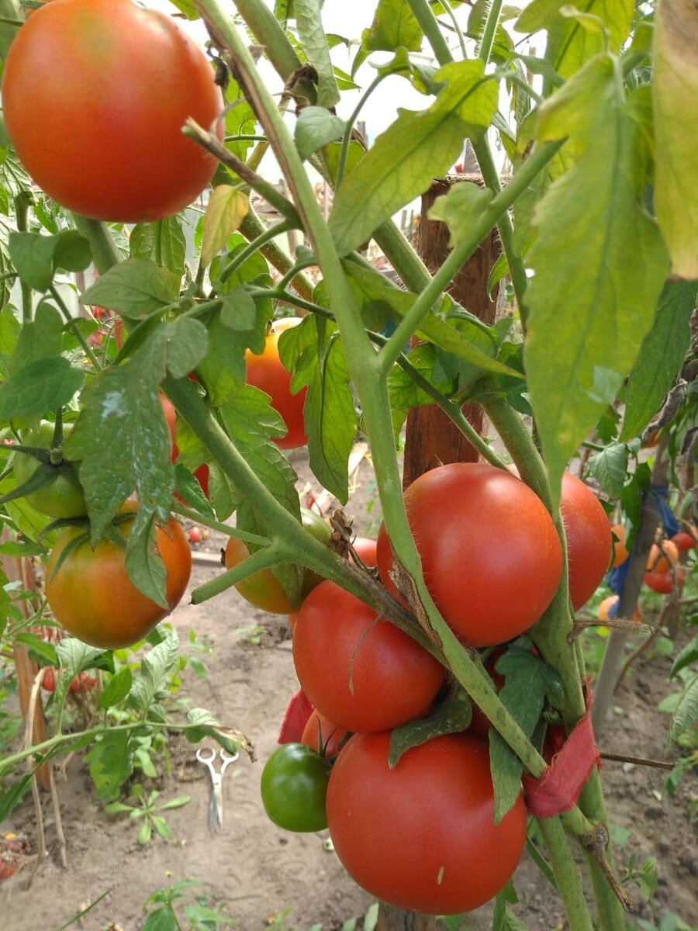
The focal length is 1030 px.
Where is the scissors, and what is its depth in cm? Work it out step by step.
Pixel: (215, 783)
Edges: (211, 746), (217, 833)
Size in the image = sqrt((217 - 211)**2 + (833 - 746)**2) = 87 px
Actual size ~ 12.7 cm
Distance from the camera = focal length * actual size / size in the image = 1030 * 12.7 / 87 = 150.4 cm
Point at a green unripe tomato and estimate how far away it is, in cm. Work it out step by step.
Pixel: (60, 485)
Edges: (29, 431), (68, 517)
Size in the image = sqrt((68 - 29)**2 + (517 - 431)**2) = 94 px
Actual size ~ 4.9 cm
Distance from the camera = focal length * actual size / size in the image = 1030 * 4.9 / 94 = 53.7 cm
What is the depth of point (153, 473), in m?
0.427
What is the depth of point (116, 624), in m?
0.574
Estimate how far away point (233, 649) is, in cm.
202.5
